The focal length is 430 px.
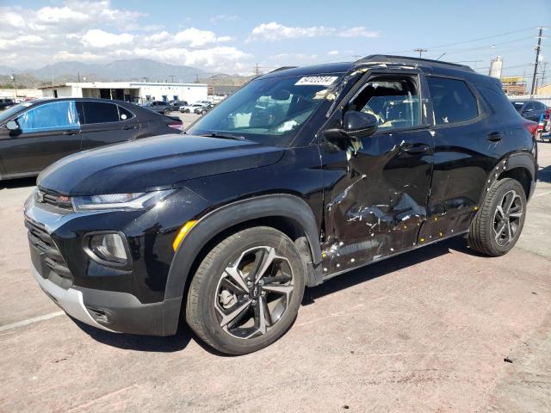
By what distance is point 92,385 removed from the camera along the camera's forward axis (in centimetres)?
255

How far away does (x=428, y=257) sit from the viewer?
4723 millimetres

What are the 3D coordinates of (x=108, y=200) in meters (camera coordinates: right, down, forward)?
(-0.92, -0.04, 2.39)

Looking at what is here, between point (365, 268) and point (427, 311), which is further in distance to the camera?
point (365, 268)

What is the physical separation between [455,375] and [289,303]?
1.12m

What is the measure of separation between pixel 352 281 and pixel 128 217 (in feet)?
7.81

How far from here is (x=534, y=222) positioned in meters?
6.14

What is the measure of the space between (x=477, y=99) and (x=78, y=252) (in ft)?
12.6

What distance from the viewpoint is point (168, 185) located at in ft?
7.86

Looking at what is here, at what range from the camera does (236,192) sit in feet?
8.45

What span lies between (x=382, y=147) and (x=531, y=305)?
1.85 metres

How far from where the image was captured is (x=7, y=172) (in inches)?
307

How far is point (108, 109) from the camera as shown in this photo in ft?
27.3

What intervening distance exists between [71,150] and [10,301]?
501cm

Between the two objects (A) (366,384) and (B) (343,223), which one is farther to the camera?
(B) (343,223)

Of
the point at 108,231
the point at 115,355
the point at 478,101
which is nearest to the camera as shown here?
the point at 108,231

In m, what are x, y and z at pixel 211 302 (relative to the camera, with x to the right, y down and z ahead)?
(-0.38, 0.57, 2.58)

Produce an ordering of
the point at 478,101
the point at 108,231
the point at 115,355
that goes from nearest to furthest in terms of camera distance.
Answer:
1. the point at 108,231
2. the point at 115,355
3. the point at 478,101

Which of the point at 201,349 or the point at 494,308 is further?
the point at 494,308

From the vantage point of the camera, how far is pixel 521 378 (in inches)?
104

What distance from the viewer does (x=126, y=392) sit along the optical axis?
2.49 m

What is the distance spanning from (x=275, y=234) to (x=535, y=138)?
11.9 ft

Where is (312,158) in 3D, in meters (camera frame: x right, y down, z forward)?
(0.25, -0.33, 2.95)
